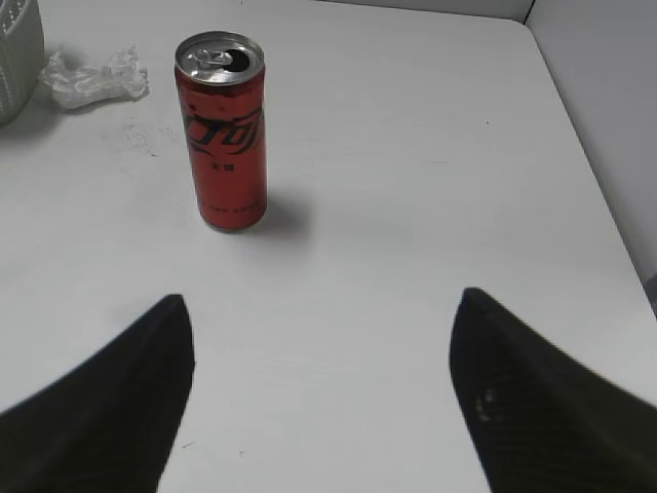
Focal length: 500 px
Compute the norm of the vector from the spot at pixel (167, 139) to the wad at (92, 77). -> 0.118 metres
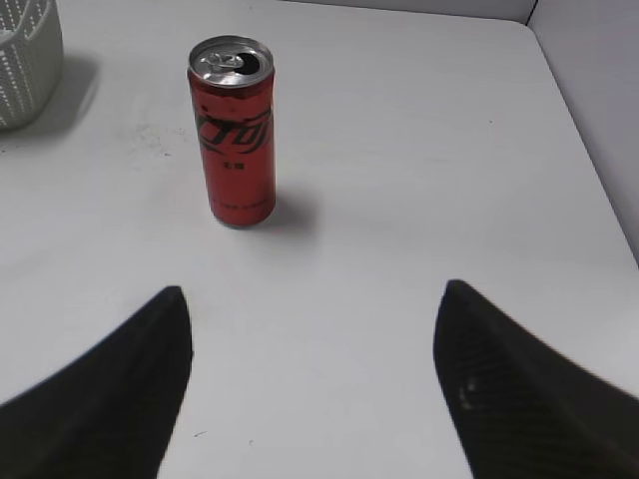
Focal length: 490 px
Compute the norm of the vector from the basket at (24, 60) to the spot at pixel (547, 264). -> 0.517 metres
